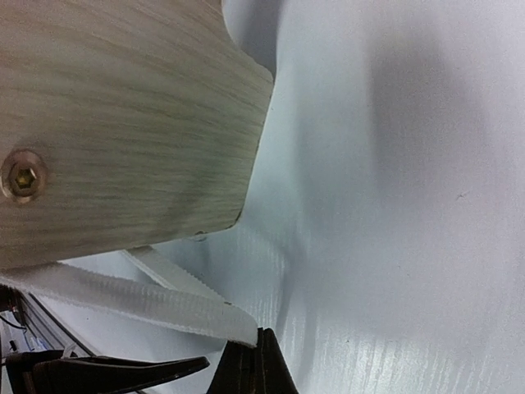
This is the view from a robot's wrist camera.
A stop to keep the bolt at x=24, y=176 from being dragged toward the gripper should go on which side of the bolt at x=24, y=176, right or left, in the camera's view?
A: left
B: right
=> B
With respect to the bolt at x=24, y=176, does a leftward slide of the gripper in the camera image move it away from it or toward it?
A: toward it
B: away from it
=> A
